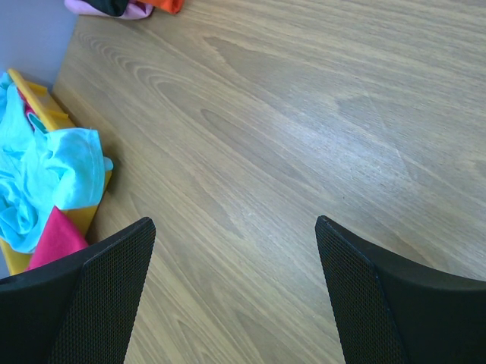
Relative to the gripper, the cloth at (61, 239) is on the left.
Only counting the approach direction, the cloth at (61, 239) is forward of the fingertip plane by 11.9 centimeters.
